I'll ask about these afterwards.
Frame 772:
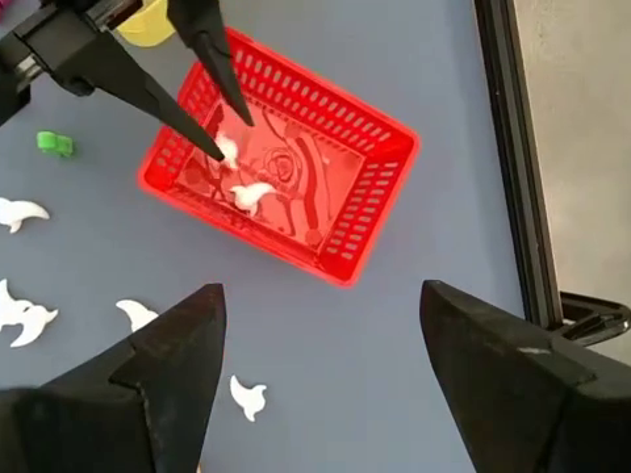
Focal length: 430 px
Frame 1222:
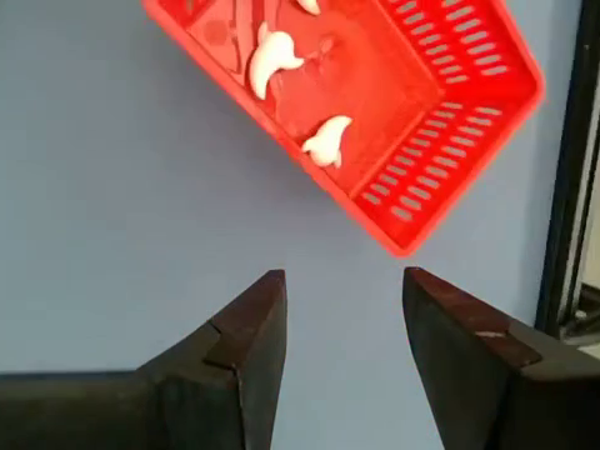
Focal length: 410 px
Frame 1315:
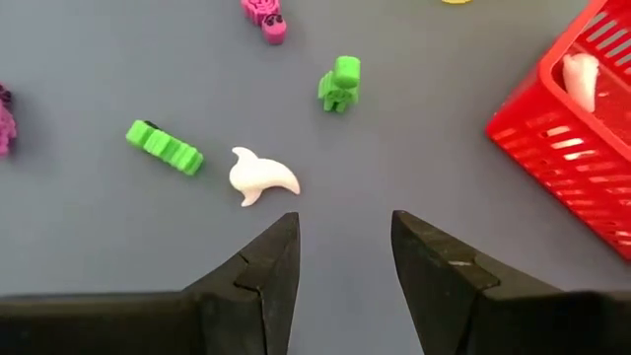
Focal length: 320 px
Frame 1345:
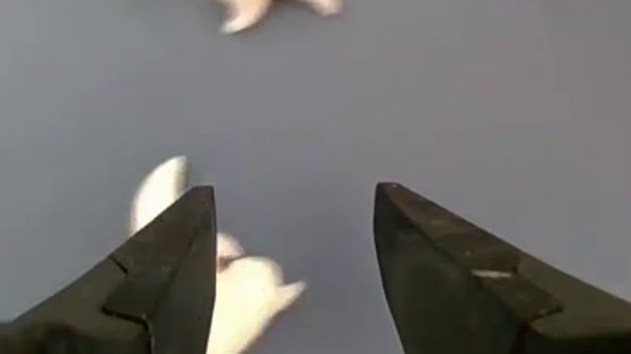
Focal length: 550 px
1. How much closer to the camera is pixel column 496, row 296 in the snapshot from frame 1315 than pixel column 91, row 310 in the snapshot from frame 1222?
0.146 metres
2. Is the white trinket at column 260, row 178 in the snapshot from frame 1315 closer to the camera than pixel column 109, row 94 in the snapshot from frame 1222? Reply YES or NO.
YES
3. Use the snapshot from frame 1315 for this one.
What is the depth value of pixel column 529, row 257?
0.161 metres
